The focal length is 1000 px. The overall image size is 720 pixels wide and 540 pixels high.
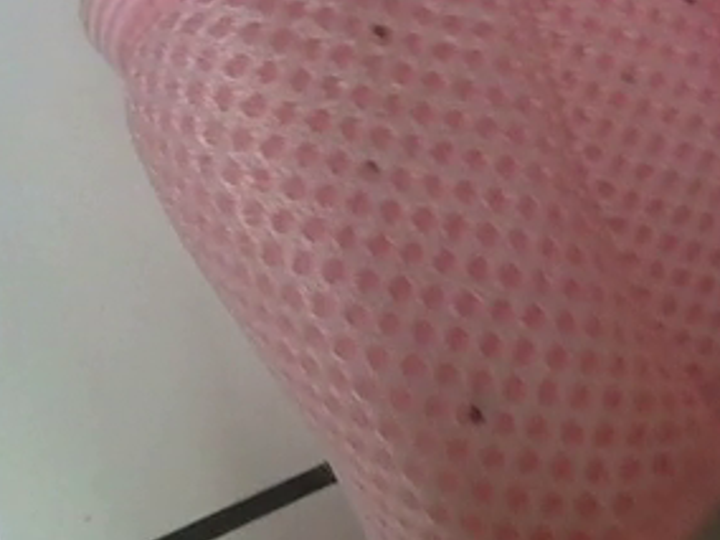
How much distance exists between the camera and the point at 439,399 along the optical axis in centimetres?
9.4

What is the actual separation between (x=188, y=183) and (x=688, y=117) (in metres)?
0.055

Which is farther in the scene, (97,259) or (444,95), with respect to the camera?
(97,259)

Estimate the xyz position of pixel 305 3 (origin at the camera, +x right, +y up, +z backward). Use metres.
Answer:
(-0.005, 0.026, -0.099)

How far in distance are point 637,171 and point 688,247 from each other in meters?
0.010

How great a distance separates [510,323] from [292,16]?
3.6 centimetres

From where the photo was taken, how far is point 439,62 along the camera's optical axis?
9.9 centimetres

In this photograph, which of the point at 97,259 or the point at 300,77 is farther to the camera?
the point at 97,259

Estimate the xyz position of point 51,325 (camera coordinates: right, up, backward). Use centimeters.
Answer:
(-4.6, -0.8, -15.5)

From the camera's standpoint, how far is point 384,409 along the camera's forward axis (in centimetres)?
9.6

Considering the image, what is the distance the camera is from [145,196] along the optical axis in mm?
162

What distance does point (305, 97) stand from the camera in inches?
3.82

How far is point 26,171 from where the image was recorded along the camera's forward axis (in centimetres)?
15.7

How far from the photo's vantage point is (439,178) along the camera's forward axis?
0.097 metres

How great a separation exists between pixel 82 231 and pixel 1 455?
1.37 inches

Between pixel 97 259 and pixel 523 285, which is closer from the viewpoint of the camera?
pixel 523 285

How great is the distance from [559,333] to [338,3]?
39 mm

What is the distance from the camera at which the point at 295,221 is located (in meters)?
0.097

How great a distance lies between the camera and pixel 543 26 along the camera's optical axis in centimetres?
10.7

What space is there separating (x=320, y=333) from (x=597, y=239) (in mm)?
30

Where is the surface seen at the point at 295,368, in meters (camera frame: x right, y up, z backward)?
(-0.006, -0.010, -0.100)
